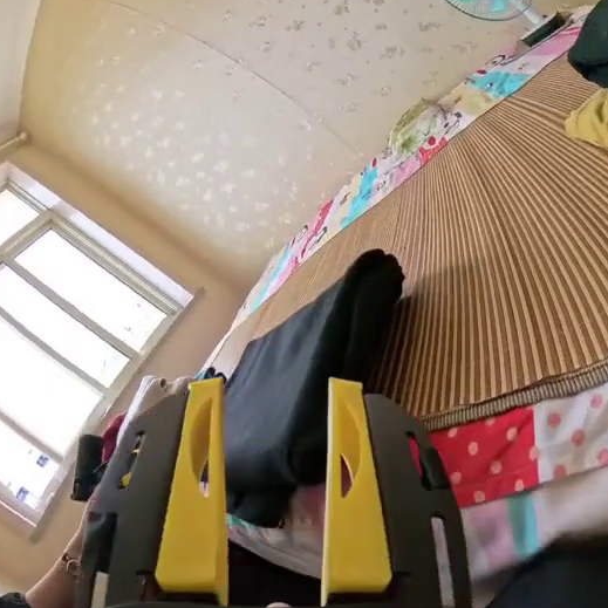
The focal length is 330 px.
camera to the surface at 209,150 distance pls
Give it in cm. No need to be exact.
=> 151 centimetres
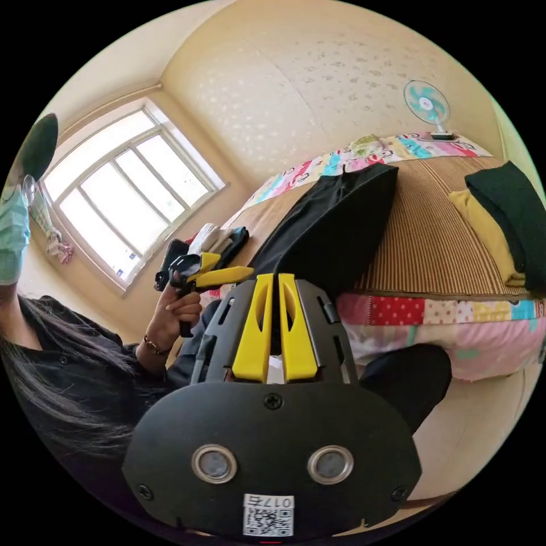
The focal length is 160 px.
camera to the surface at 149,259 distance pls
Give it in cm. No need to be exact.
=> 118 centimetres
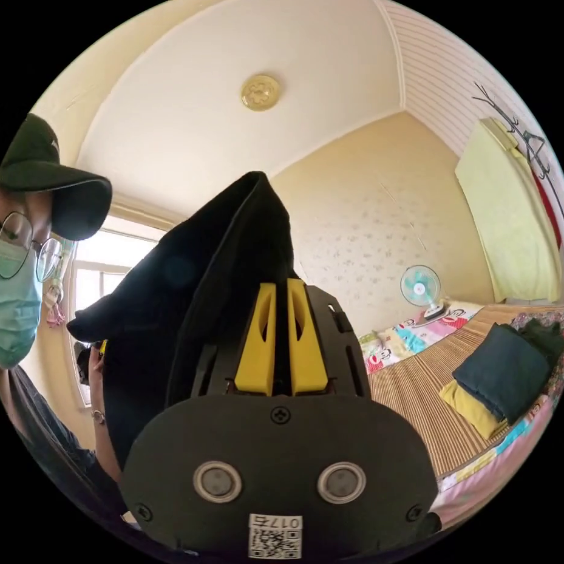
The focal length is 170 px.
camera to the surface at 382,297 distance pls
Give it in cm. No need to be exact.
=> 132 centimetres
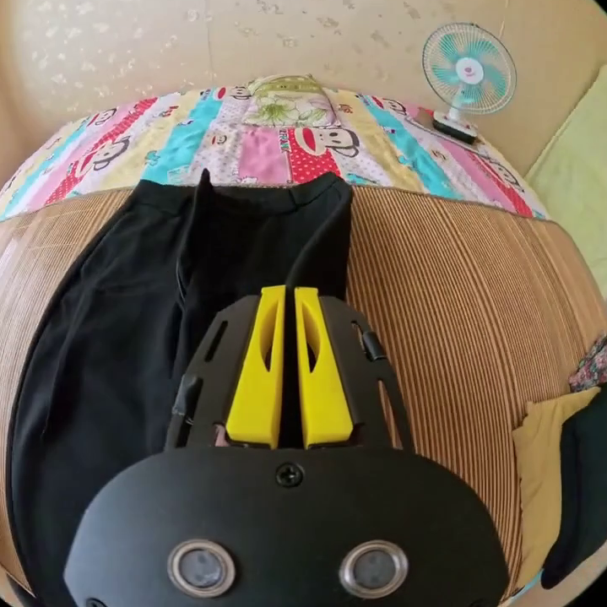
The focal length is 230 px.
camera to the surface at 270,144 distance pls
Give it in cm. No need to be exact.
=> 40 centimetres
